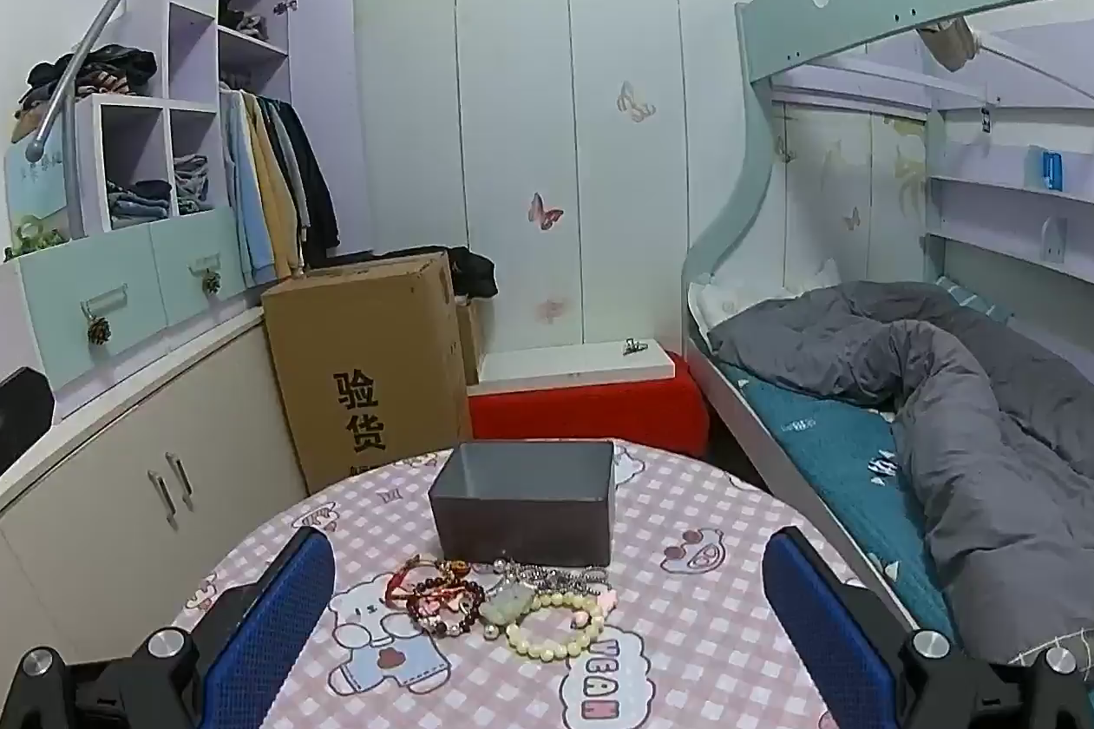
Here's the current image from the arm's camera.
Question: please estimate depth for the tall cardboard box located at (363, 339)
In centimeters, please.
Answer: 122.2cm

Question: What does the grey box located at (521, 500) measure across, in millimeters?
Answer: 143mm

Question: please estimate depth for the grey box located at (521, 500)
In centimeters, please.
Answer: 40.2cm

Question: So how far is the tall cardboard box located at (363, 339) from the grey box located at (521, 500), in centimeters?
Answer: 94.0cm

